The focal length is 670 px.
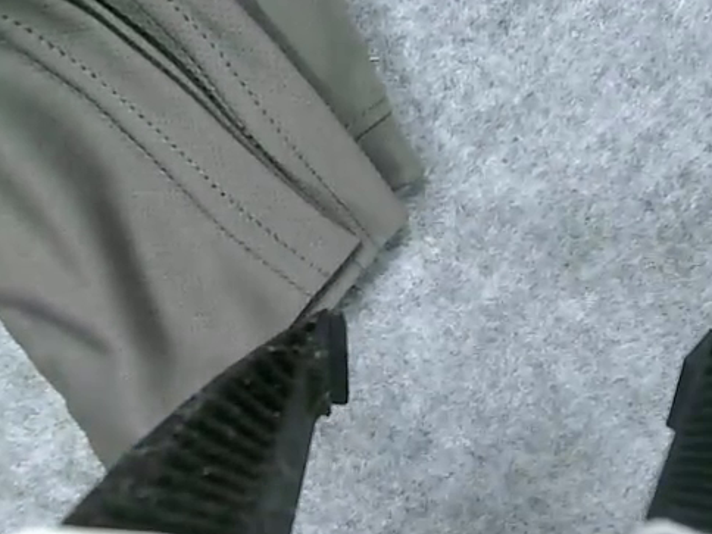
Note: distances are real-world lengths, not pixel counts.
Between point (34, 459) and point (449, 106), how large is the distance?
16.8 cm

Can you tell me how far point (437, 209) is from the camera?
7.37 inches

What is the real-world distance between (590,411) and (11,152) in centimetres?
18.5

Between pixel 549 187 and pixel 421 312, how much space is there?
0.052 meters

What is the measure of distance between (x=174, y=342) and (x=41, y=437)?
54 mm

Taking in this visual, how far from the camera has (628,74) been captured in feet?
0.567

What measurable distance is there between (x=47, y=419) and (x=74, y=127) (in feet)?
0.301

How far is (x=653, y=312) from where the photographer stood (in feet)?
0.650

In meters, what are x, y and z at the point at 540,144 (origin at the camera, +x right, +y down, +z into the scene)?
(0.051, -0.034, 0.180)

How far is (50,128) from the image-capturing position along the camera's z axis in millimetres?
183

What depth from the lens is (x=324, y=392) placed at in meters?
0.124

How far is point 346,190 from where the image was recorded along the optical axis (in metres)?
0.185

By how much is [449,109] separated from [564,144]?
33 millimetres

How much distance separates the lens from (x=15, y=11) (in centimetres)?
17.4

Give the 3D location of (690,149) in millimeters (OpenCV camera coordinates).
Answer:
(92, -32, 180)

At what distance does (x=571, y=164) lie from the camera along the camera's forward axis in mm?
182

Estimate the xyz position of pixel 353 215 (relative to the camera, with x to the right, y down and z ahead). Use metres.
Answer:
(-0.001, -0.014, 0.187)

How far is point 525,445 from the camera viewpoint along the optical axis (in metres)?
0.215
